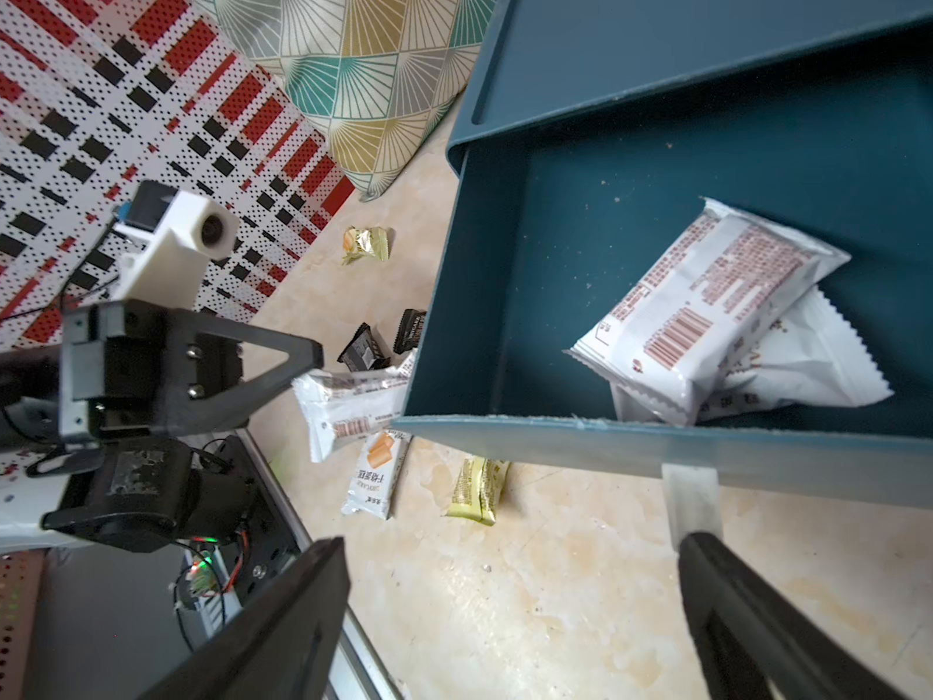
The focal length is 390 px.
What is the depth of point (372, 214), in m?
0.594
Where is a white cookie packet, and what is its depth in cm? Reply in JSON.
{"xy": [810, 363], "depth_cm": 13.0}
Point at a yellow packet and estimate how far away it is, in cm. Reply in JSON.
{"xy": [479, 485], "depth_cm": 30.9}
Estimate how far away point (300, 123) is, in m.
0.624
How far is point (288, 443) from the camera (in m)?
0.466
